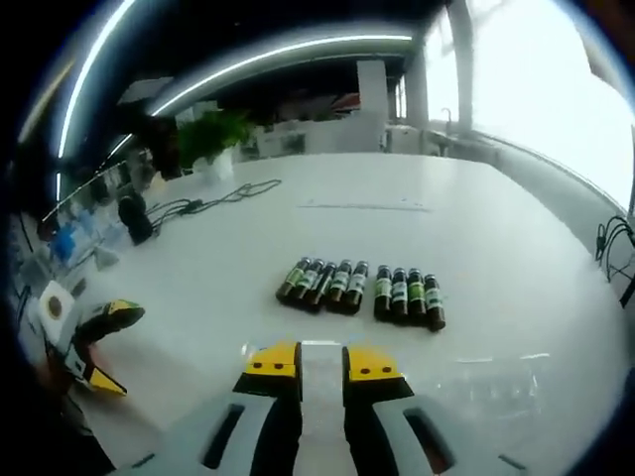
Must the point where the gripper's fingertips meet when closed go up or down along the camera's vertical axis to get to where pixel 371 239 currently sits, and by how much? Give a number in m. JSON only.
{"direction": "up", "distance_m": 0.062}

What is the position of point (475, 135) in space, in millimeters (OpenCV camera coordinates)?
(1361, -1009, 1403)

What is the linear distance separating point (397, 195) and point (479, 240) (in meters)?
0.22

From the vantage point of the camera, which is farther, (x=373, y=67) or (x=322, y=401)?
(x=373, y=67)

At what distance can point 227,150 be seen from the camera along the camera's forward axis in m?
0.75

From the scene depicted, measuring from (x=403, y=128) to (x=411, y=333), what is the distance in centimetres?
280.9

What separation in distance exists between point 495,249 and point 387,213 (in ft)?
0.70

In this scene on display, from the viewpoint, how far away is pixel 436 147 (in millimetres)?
1906

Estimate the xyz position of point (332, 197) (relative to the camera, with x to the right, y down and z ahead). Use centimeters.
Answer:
(0.9, -10.5, 47.0)

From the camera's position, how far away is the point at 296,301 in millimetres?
227

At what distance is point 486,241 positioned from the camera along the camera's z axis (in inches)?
11.15

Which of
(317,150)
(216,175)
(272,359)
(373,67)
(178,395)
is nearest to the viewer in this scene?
(272,359)

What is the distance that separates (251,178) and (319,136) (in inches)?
24.44

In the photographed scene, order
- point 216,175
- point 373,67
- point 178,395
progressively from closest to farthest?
point 178,395 < point 216,175 < point 373,67

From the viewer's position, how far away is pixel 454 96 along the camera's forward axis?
64.71 inches

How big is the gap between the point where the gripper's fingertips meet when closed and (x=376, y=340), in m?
0.07

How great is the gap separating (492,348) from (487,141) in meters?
1.82

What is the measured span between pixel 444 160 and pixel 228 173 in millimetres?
936

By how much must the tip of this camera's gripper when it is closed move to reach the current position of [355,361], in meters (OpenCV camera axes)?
(0.001, -0.001, -0.041)

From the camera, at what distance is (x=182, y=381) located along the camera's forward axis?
0.14 meters

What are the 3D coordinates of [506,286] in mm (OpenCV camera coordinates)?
(235, 56, 201)

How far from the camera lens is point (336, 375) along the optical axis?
155 millimetres

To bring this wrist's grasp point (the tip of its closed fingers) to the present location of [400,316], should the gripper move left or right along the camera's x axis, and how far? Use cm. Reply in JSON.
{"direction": "right", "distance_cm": 5.8}

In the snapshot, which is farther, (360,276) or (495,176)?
(495,176)

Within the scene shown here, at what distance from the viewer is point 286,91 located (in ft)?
11.54

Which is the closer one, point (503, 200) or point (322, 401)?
point (322, 401)

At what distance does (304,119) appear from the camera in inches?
149.06
